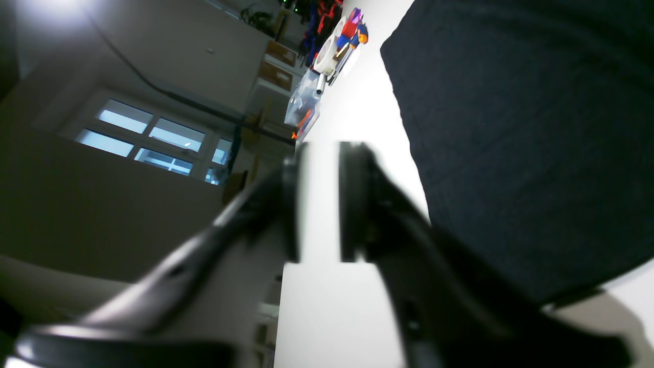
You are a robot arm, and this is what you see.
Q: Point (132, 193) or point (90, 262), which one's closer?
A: Point (90, 262).
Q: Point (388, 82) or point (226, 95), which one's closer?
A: Point (388, 82).
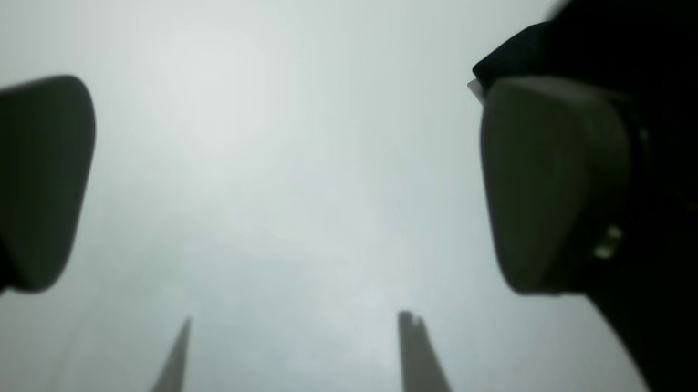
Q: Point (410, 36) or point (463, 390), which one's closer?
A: Point (463, 390).
